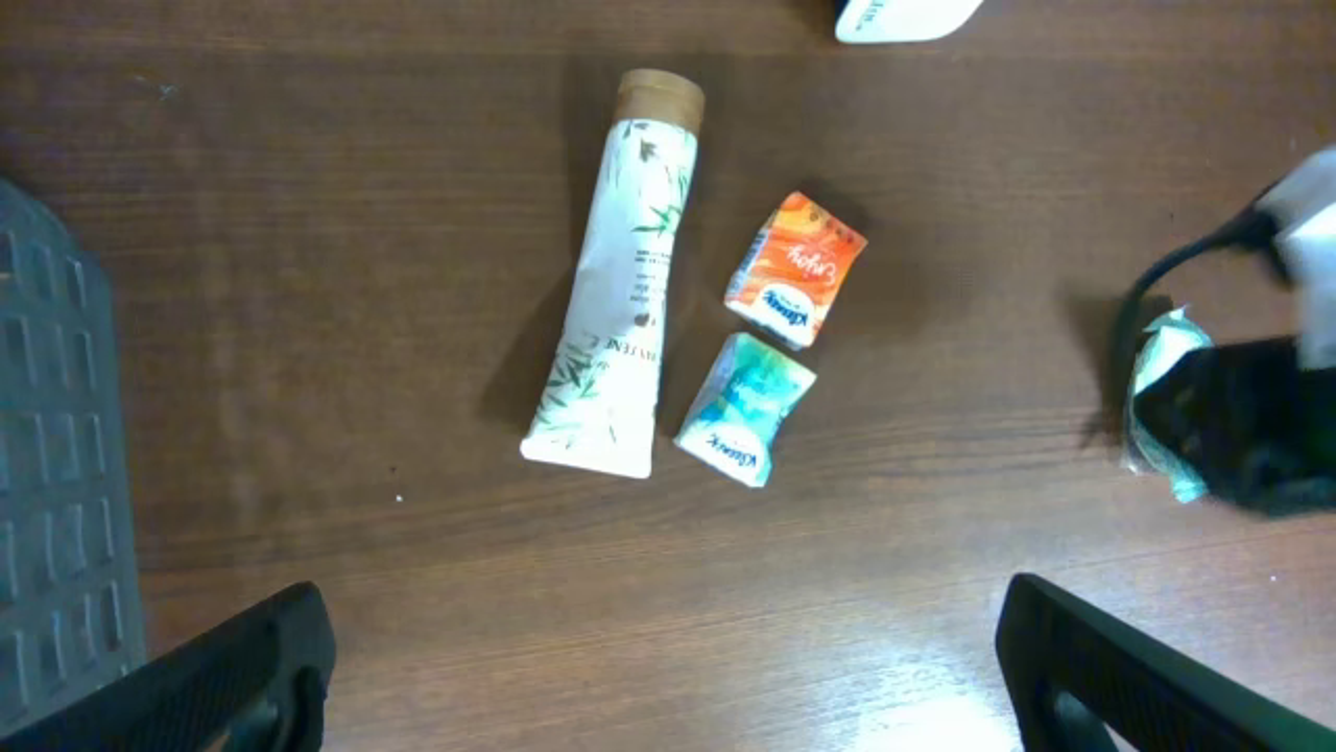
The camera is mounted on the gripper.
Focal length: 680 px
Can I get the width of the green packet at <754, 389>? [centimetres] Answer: 4.8 cm
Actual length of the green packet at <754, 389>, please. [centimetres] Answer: 7.3 cm
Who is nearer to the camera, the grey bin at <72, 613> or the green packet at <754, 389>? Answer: the grey bin
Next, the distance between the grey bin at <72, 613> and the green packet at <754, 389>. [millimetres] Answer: 310 mm
